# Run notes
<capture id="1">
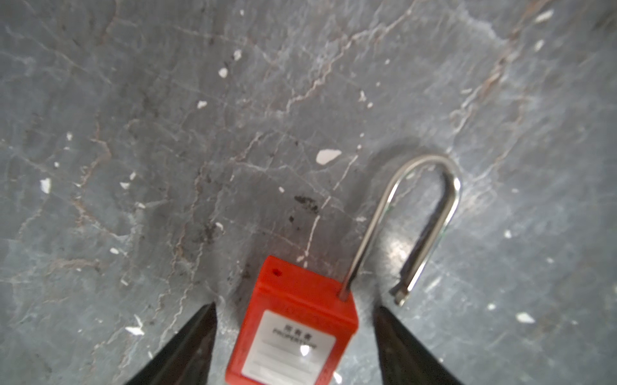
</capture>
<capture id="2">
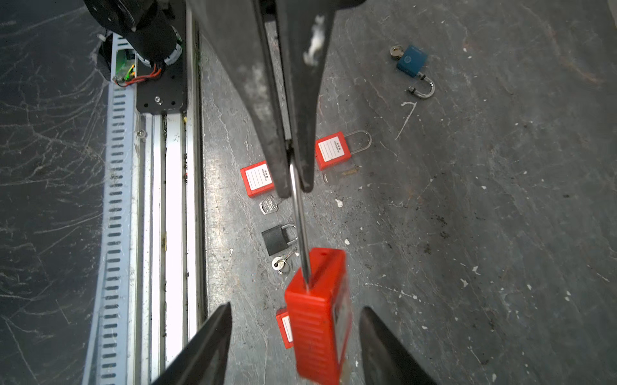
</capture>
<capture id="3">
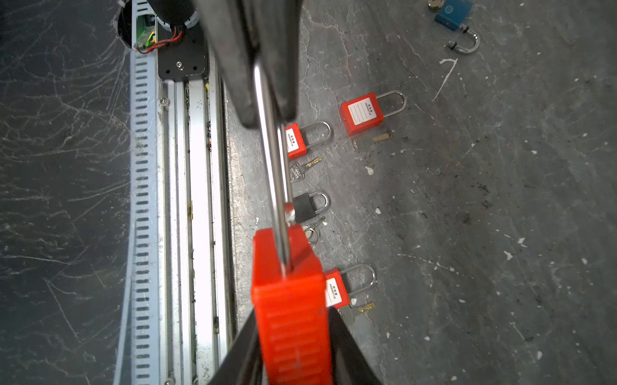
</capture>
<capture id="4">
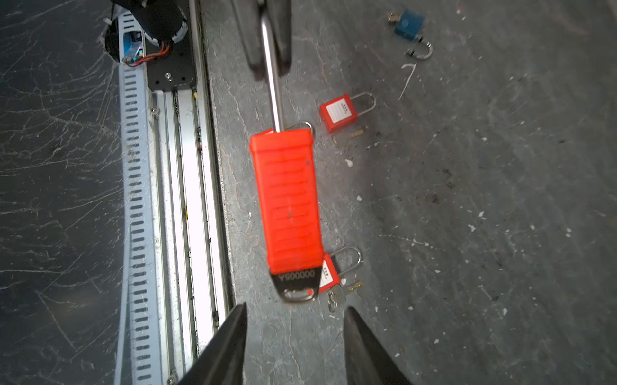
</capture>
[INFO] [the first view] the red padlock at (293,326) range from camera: 0.077 meters.
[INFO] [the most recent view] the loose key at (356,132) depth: 0.335 meters.
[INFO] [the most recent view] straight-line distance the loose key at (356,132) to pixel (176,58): 0.302 meters.
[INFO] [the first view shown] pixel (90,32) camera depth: 0.079 meters.
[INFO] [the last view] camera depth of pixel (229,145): 0.328 meters.
